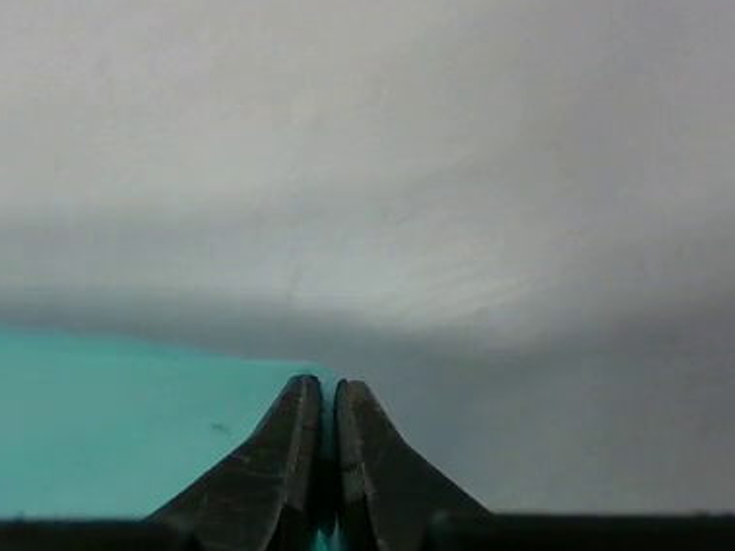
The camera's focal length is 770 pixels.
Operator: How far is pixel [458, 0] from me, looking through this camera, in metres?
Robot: 0.233 metres.
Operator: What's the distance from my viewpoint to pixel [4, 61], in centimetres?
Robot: 27.4 centimetres.
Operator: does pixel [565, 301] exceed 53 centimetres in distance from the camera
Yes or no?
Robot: No.
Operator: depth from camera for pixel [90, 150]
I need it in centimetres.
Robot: 26.5 centimetres.
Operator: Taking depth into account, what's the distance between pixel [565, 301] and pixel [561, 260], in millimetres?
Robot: 12 millimetres.
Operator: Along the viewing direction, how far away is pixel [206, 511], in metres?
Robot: 0.081 metres.
